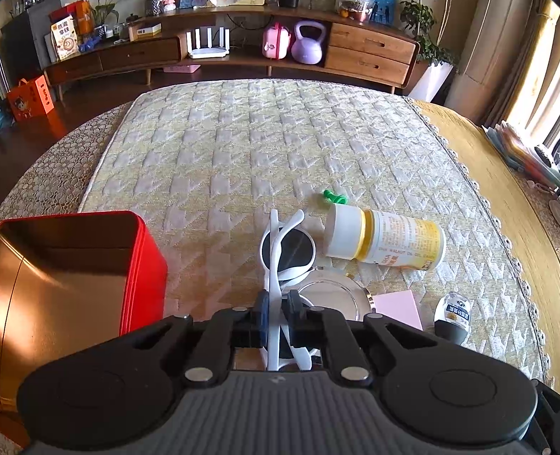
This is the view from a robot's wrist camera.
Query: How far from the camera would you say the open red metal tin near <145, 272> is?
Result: 15.9 centimeters.
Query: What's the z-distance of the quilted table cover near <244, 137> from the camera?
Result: 32.2 centimeters.
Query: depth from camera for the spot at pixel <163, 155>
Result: 29.4 centimeters.
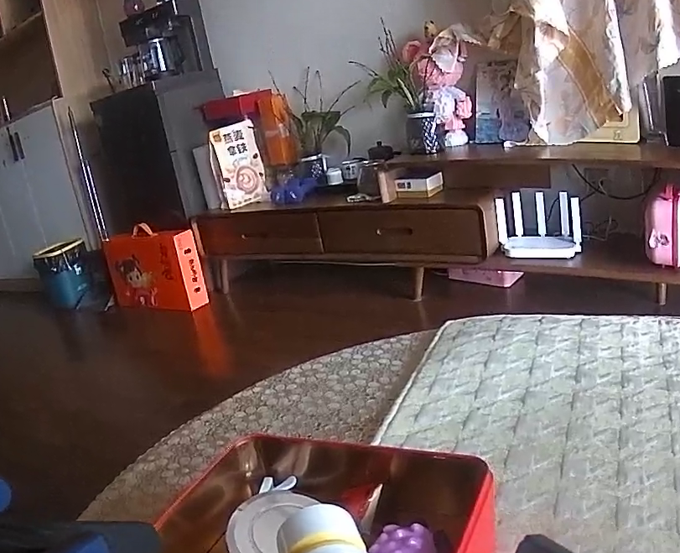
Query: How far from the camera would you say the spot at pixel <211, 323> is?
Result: 225.1 centimeters.
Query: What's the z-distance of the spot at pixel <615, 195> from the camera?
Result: 187.5 centimeters.
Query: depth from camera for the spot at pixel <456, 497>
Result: 37.1 centimeters.
